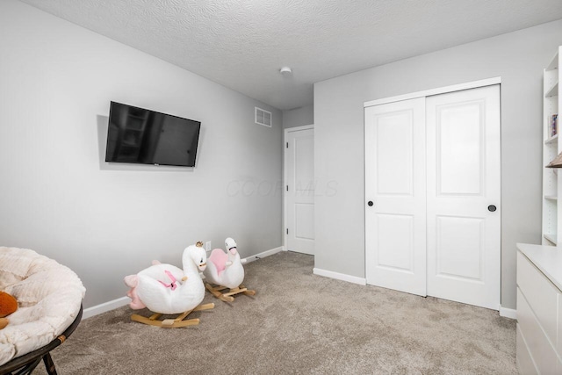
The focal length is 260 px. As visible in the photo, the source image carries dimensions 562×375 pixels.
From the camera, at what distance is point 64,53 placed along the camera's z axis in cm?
204

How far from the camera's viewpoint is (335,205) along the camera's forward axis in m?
3.14

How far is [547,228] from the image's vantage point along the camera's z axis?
200 cm

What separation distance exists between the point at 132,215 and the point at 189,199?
647 mm

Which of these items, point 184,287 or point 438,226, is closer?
point 184,287

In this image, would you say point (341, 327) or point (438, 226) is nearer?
point (341, 327)

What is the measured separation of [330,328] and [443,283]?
1.32 m

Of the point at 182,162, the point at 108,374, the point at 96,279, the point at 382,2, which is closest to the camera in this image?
the point at 108,374

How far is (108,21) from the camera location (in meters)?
2.07

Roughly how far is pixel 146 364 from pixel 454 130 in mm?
3122

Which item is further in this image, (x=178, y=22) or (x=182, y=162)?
(x=182, y=162)

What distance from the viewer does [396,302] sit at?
2.46 m

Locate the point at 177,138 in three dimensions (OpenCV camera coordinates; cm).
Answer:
(-110, -52, 274)

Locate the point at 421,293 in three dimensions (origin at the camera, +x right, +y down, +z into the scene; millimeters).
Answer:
(1420, 1077, 2604)

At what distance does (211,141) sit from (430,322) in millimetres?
2928

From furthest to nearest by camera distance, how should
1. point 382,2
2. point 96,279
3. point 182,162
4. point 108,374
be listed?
point 182,162 → point 96,279 → point 382,2 → point 108,374

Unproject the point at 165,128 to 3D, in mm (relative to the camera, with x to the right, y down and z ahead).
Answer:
(-1178, -600, 2619)

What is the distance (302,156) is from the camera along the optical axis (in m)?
4.27

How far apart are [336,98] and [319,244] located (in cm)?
181

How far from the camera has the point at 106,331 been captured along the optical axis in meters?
1.97

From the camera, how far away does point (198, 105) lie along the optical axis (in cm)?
310

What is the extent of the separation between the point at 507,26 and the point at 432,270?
224 cm

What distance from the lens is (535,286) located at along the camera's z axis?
1267 mm
